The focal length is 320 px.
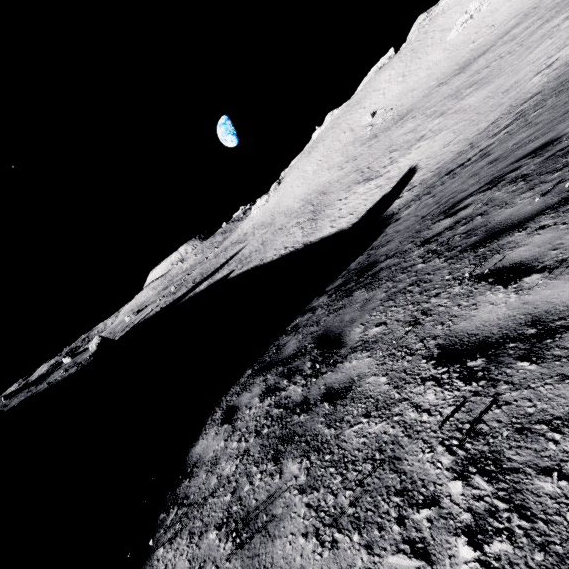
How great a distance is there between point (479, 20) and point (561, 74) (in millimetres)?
52343

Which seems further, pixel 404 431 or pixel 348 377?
pixel 348 377

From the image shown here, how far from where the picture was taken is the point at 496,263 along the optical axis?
326 cm

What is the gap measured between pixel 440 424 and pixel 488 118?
91.1 feet

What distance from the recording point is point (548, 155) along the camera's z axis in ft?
17.9

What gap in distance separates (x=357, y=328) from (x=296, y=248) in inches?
1406

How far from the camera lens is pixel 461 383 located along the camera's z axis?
88.9 inches

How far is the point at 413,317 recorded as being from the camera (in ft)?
11.6

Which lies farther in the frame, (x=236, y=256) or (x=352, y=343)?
(x=236, y=256)

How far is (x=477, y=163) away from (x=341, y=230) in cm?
2038

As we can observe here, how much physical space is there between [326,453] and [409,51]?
277ft

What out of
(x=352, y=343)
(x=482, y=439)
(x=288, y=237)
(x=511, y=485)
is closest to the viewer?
(x=511, y=485)

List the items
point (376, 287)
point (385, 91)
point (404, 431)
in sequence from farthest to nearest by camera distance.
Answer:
point (385, 91), point (376, 287), point (404, 431)

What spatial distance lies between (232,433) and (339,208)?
38444mm

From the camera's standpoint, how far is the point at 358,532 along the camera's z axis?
6.08ft

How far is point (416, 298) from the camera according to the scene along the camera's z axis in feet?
12.7

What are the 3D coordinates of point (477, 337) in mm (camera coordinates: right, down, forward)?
(1536, 418, 2537)

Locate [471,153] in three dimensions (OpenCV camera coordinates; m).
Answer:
(10.21, -7.14, 17.31)

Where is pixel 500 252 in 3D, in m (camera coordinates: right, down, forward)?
(2.30, -0.34, 3.39)

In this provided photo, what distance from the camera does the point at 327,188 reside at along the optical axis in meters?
53.2

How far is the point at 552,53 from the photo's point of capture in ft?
69.9

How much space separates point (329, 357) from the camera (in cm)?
421

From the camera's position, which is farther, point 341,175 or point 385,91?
point 385,91
